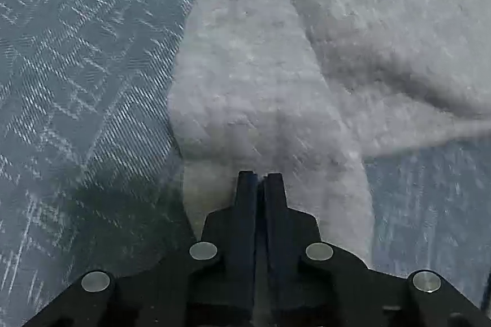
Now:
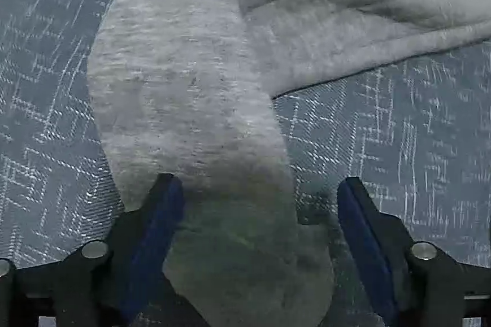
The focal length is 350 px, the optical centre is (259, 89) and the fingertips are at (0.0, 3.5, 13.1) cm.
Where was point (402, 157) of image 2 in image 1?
[421, 239]
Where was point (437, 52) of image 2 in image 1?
[465, 140]
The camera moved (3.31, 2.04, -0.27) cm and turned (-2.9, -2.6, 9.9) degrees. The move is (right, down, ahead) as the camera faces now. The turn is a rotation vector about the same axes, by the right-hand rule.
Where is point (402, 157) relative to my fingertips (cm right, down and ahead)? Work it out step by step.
In image 1: (421, 239)
Lens distortion: too large to triangulate
Depth ≈ 15.4 cm
Right of the camera ≈ 6.8 cm
Down from the camera ≈ 3.2 cm
Offset = (right, down, depth) − fingertips = (6.8, 3.2, 15.4) − (0.0, 3.5, 13.1) = (6.8, -0.3, 2.3) cm
Between the fingers? no
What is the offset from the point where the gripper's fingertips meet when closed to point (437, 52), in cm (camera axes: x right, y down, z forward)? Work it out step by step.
In image 1: (465, 140)
Lens distortion: too large to triangulate
Depth ≈ 18.0 cm
Right of the camera ≈ 10.1 cm
Down from the camera ≈ -2.1 cm
Offset = (right, down, depth) − fingertips = (10.1, -2.1, 18.0) − (0.0, 3.5, 13.1) = (10.1, -5.6, 4.9) cm
Between the fingers? no
